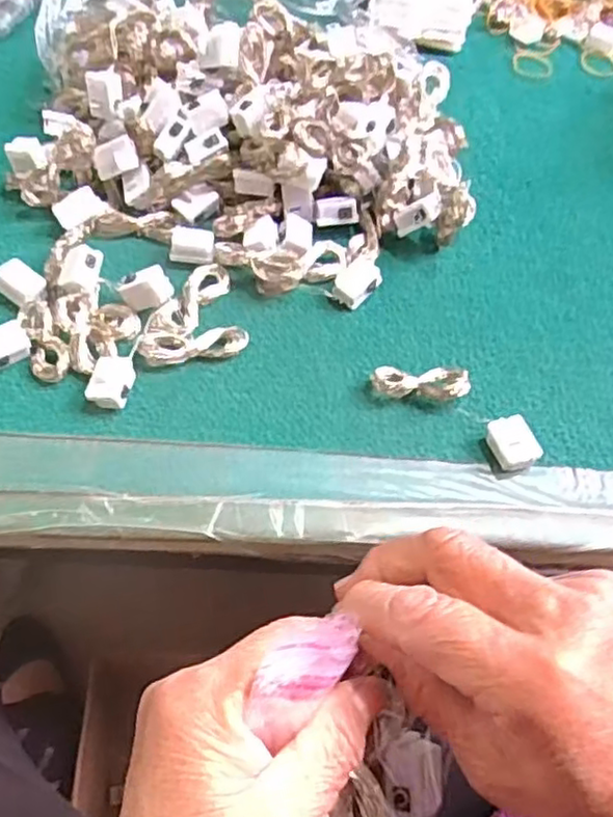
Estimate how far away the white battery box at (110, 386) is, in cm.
38.6
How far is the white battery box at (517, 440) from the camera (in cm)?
38.1
